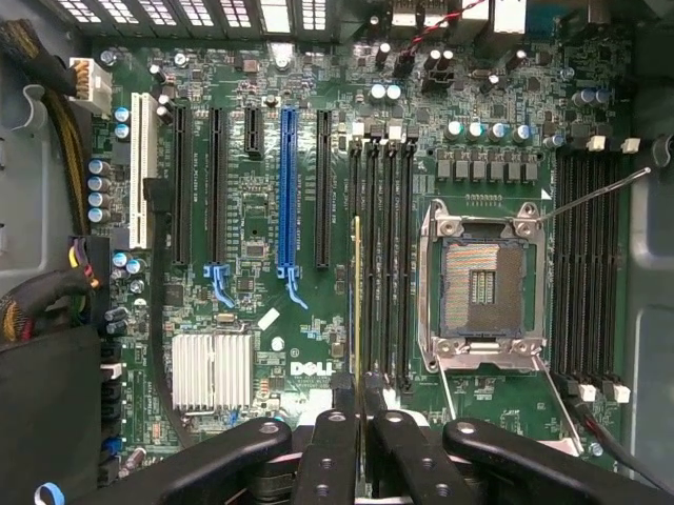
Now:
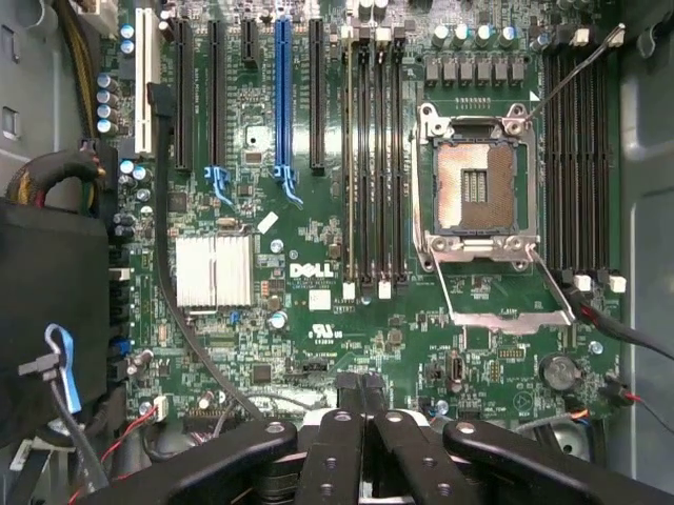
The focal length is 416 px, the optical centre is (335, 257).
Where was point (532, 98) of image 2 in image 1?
[543, 196]
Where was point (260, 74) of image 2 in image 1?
[263, 162]
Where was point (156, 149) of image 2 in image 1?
[152, 245]
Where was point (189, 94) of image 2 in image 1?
[187, 181]
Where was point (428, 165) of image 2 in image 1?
[435, 264]
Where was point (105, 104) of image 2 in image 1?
[97, 192]
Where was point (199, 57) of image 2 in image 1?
[199, 141]
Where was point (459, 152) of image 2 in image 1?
[469, 251]
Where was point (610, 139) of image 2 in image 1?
[619, 241]
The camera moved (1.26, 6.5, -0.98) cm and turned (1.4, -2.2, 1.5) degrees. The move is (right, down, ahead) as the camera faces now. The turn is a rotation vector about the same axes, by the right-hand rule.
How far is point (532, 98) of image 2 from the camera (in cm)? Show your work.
Same point in image 1: (543, 196)
Lens distortion: small
Corrected for the turn = (543, 196) rotated by (-1.4, 2.2, -1.5) degrees = (561, 200)
Disparity in y = 200 − 98 = 102 px
Pixels from centre = 200 − 257 = -57 px
Depth = (focal length × move down − pixels from centre × move ahead) ÷ disparity = (416 × 6.5 − (-57) × (-0.98)) ÷ 102 = (2704 − 55.86) ÷ 102 = 2648.14 ÷ 102 = 26.0 cm
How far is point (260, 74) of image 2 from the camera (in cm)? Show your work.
Same point in image 1: (263, 162)
Lens distortion: small
Corrected for the turn = (263, 162) rotated by (-1.4, 2.2, -1.5) degrees = (277, 175)
Disparity in y = 175 − 74 = 101 px
Pixels from centre = 175 − 257 = -82 px
Depth = (focal length × move down − pixels from centre × move ahead) ÷ disparity = (416 × 6.5 − (-82) × (-0.98)) ÷ 101 = (2704 − 80.36) ÷ 101 = 2623.64 ÷ 101 = 26.0 cm
